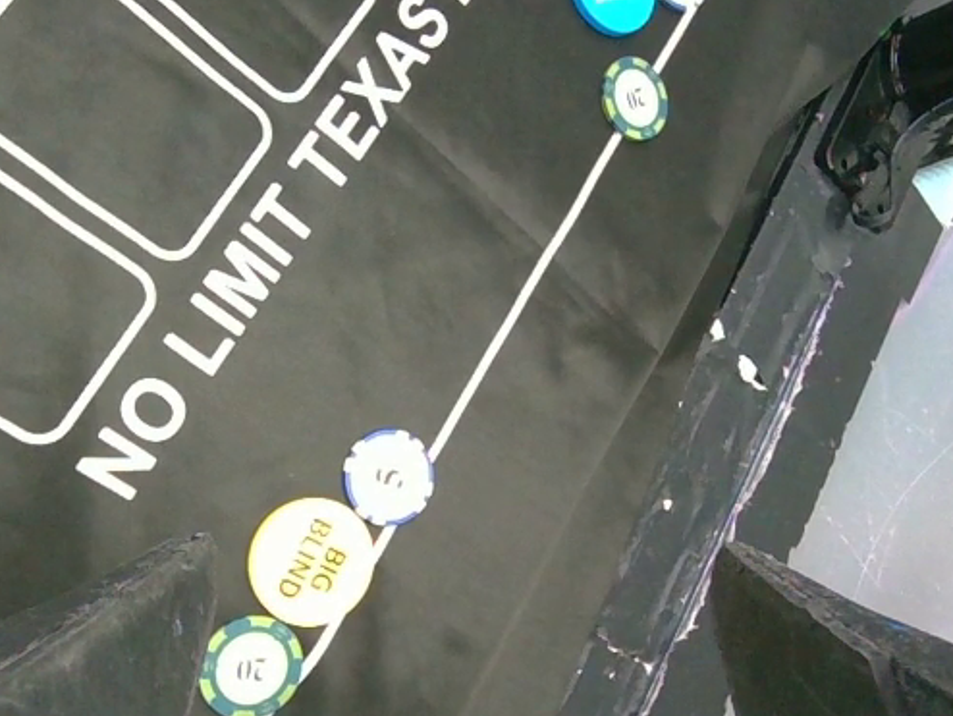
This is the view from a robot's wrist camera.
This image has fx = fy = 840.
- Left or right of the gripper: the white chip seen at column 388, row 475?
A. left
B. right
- A
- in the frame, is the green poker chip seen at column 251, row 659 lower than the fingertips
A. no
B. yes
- B
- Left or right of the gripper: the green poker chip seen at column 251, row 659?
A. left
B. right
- A
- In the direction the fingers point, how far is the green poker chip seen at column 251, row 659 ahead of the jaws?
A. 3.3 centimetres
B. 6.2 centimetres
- B
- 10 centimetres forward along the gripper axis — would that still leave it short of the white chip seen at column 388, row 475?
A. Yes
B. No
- A
